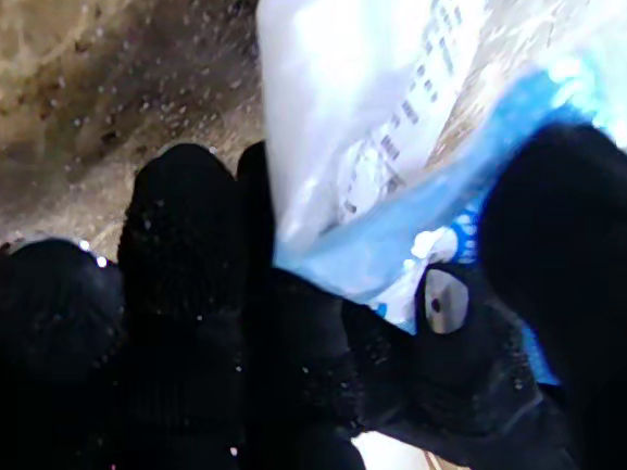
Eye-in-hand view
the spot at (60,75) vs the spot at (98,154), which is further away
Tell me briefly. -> The spot at (98,154) is further.
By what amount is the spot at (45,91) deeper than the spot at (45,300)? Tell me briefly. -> 29mm.
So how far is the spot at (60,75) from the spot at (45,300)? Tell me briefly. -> roughly 47mm
